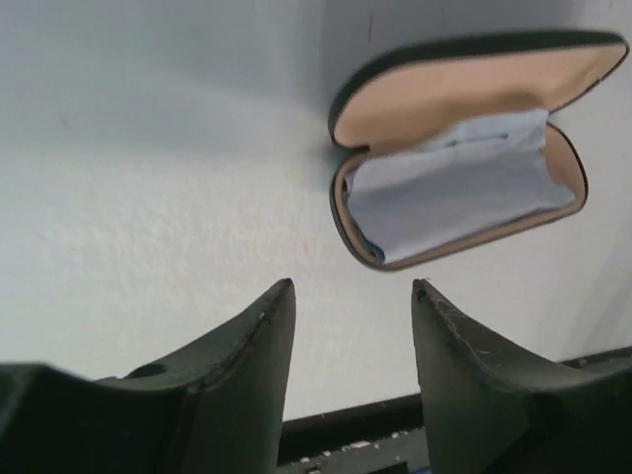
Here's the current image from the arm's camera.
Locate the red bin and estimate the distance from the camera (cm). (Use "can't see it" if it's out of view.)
can't see it

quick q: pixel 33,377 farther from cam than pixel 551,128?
nope

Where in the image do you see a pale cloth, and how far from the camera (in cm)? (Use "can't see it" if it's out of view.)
454,193, 22.1 cm

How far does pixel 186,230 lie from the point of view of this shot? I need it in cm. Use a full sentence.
The camera is separated from pixel 186,230 by 19.6 cm.

